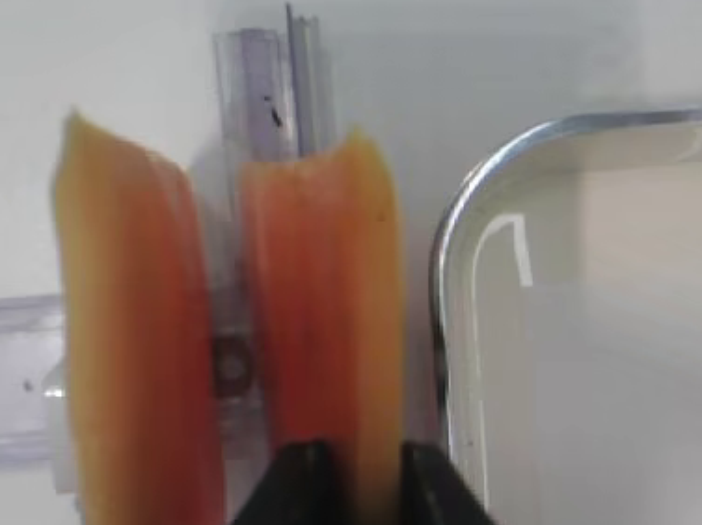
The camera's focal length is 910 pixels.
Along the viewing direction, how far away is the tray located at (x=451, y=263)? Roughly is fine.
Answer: 7 inches
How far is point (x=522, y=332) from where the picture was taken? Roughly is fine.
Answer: 8 inches
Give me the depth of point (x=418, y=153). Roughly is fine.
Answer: 8 inches
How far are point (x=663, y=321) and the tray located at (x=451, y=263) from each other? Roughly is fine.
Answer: 2 inches
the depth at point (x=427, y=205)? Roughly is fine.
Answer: 8 inches
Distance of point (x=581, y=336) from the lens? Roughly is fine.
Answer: 8 inches
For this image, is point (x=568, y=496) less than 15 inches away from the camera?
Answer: Yes
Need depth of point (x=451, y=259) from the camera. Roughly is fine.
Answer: 7 inches
